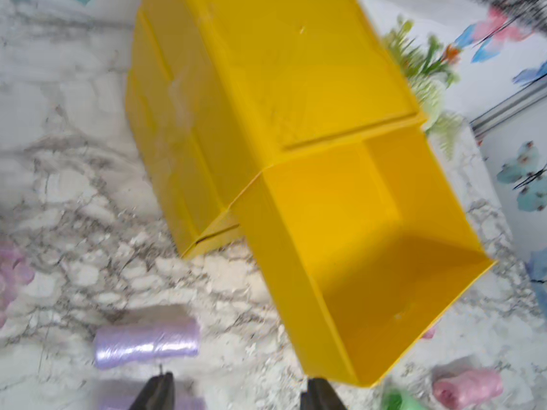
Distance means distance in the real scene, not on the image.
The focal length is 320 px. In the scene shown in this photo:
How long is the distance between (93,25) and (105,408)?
0.447 meters

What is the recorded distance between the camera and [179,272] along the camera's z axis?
0.369 meters

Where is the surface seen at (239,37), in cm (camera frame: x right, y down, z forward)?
(-2.4, -10.8, 22.3)

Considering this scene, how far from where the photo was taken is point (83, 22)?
0.423m

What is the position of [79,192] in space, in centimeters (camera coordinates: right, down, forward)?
(-22.0, -1.2, 34.3)

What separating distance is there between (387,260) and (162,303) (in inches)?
9.29

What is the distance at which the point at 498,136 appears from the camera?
81.8cm

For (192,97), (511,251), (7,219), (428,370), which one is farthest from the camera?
(511,251)

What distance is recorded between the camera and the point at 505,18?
0.591 metres

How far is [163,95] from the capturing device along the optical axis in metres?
0.288

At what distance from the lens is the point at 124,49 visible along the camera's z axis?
44.0cm

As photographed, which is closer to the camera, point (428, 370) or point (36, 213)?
point (36, 213)

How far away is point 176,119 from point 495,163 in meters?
0.803

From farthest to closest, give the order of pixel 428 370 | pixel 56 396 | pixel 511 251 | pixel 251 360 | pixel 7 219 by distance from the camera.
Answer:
pixel 511 251 → pixel 428 370 → pixel 251 360 → pixel 7 219 → pixel 56 396

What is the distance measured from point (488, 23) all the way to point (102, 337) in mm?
723

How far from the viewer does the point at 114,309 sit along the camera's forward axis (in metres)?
0.322

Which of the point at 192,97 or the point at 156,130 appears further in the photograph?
the point at 156,130

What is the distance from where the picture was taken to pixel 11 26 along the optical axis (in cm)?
37.0

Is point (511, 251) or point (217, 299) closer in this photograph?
point (217, 299)

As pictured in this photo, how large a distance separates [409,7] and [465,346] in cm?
50.5

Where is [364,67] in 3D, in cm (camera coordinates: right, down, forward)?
(7.3, -10.6, 28.1)

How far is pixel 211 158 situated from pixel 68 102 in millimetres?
252

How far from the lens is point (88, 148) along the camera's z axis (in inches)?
14.38
